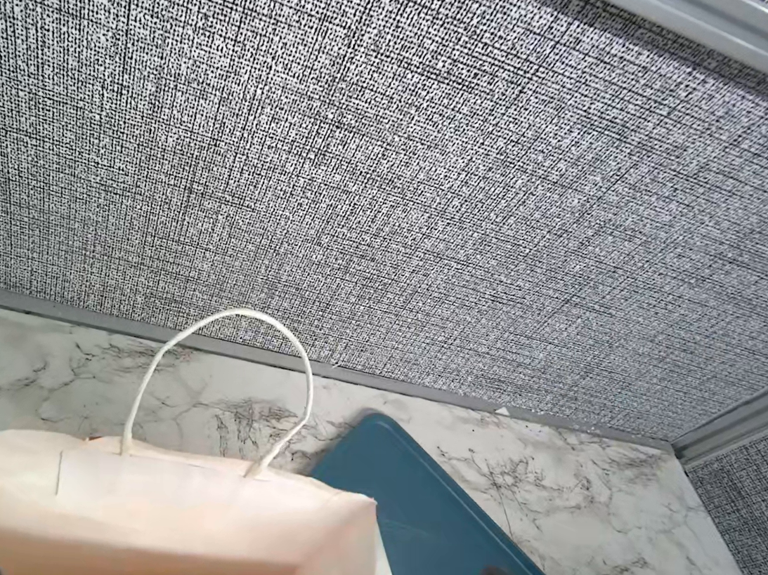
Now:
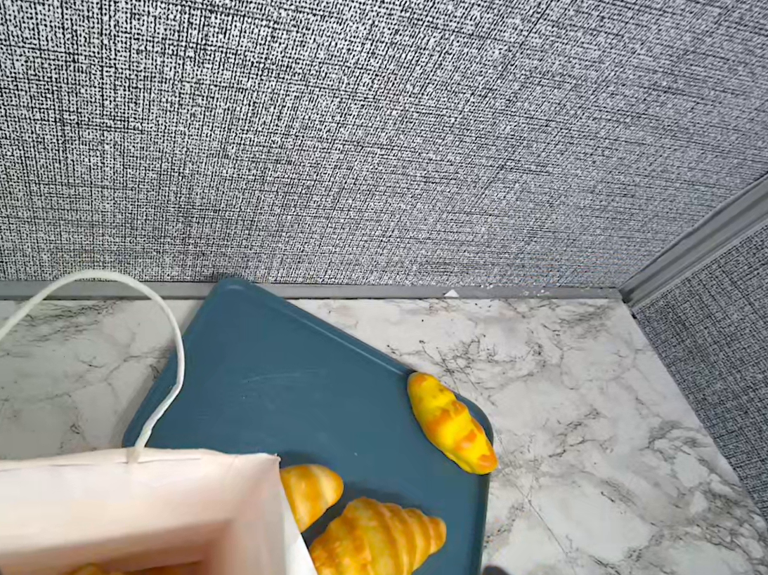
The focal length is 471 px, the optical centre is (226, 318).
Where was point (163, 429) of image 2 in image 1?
hidden
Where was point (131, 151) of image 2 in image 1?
[239, 224]
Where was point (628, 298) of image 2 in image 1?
[681, 454]
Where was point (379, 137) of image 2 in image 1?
[457, 253]
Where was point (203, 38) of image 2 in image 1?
[325, 146]
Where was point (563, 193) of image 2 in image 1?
[623, 336]
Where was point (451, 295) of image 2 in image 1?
[502, 413]
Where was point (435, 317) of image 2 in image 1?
[486, 430]
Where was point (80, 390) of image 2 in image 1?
[151, 423]
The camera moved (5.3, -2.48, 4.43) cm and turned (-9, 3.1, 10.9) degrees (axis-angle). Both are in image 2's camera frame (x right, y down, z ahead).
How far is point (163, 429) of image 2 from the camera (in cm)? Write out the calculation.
Match in image 1: hidden, so can't triangulate
Depth by eye ≈ 47.7 cm
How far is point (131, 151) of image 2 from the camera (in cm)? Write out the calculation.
Match in image 1: (239, 224)
Lens distortion: small, but non-square pixels can throw off triangulation
Depth by eye ≈ 45.2 cm
